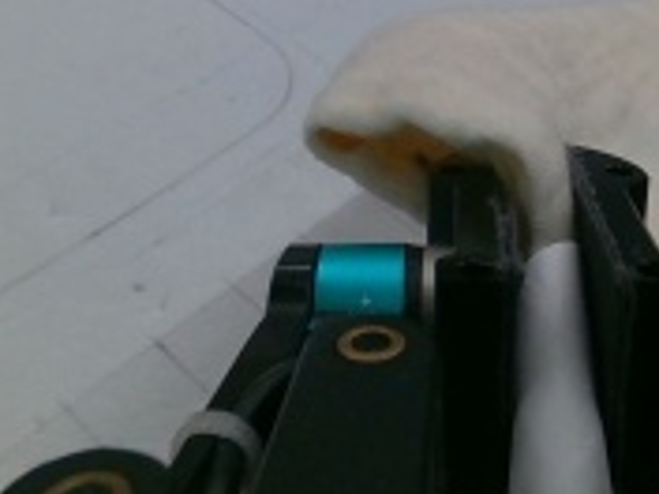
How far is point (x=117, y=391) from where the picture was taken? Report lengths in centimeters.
Maybe 16.6 cm.

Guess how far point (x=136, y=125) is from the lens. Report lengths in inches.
8.4 in, roughly.

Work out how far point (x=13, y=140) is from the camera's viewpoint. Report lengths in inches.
Estimated at 8.2 in.

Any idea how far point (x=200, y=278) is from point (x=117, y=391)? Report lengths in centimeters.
It comes to 3.0 cm.

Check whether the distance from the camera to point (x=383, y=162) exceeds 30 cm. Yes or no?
no

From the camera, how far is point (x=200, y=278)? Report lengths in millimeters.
Roughly 183 mm.

